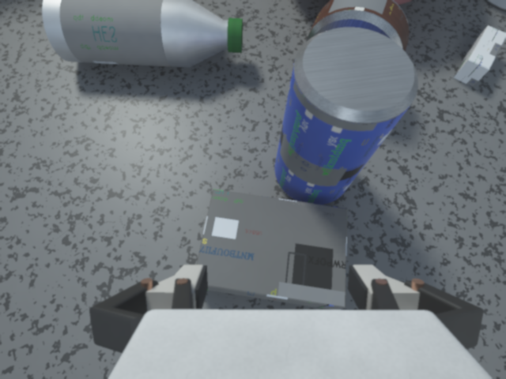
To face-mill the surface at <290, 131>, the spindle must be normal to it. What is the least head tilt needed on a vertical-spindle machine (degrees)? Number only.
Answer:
90
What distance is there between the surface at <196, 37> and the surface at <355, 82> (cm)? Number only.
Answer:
18
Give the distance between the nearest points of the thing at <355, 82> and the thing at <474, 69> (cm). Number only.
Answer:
16
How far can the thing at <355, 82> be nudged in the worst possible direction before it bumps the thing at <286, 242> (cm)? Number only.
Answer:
1
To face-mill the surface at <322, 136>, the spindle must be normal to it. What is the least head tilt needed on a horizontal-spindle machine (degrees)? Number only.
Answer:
0
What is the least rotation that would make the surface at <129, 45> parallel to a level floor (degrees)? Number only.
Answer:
74
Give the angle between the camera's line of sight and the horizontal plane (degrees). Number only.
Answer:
66
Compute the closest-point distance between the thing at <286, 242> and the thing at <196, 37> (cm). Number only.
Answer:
14
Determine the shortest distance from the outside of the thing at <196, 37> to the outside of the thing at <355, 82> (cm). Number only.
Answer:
10
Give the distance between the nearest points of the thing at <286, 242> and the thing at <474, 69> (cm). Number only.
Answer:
21
